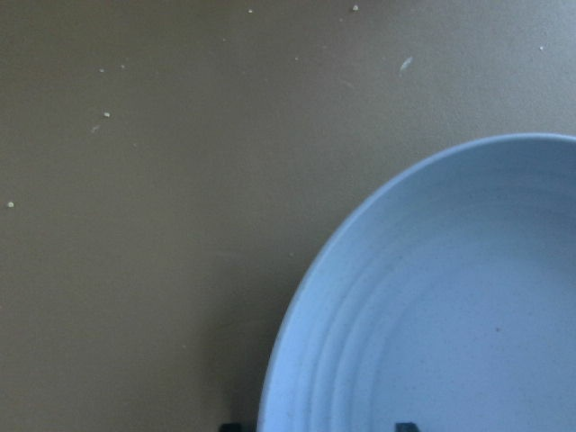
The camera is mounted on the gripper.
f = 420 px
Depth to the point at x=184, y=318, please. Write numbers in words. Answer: Sixteen centimetres
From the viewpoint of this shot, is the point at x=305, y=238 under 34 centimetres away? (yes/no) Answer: Yes
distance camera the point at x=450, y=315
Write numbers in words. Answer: Seventeen centimetres
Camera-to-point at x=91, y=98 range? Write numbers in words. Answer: Seventeen centimetres
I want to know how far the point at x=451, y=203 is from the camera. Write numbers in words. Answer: Seventeen centimetres
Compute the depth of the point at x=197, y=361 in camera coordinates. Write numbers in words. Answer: Sixteen centimetres
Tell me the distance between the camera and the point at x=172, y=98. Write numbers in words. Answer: Seventeen centimetres
